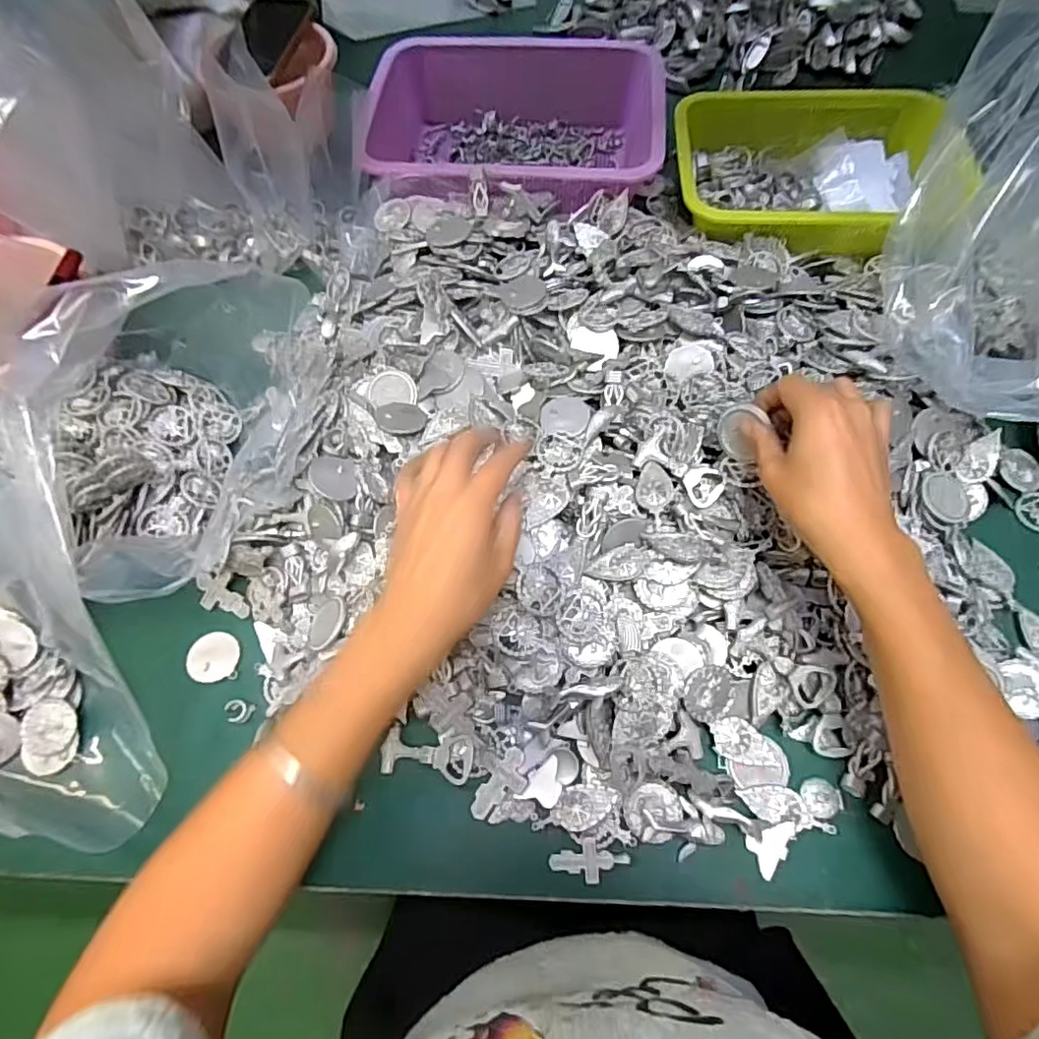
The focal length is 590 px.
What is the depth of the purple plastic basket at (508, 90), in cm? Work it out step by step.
Opposite edges: (364, 115), (666, 128)
Physical size ≈ 32.7 cm
Size in the image = √((666 − 364)² + (128 − 115)²) = 302 px
Depth = focal length × physical size / size in the image = 590 × 32.7 / 302 = 63.9 cm
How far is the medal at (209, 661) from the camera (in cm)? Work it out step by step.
Opposite edges: (185, 657), (240, 657)
Physical size ≈ 4.1 cm
Size in the image = 240 − 185 = 55 px
Depth = focal length × physical size / size in the image = 590 × 4.1 / 55 = 44.0 cm
